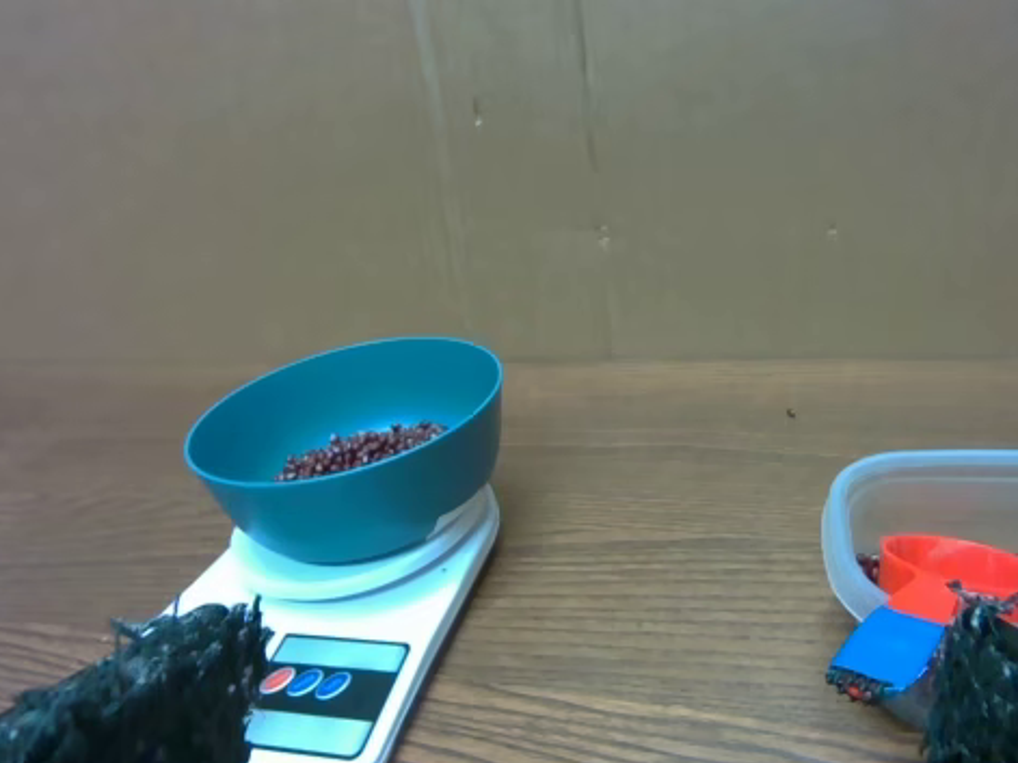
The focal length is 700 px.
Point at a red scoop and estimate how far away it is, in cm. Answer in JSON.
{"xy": [997, 580], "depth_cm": 28.1}
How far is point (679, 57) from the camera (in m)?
0.53
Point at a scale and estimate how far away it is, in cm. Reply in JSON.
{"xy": [359, 617], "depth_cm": 34.0}
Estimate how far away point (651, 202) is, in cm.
58.4
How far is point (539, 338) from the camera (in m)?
0.66
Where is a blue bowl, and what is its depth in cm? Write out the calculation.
Location: (344, 517)
Opposite edges: (217, 499), (498, 405)
Apparent span = sqrt((498 - 217)^2 + (499 - 405)^2) = 296 px
Actual span ≈ 13.8 cm
Depth = focal length * actual span / apparent span = 700 * 13.8 / 296 = 32.6 cm
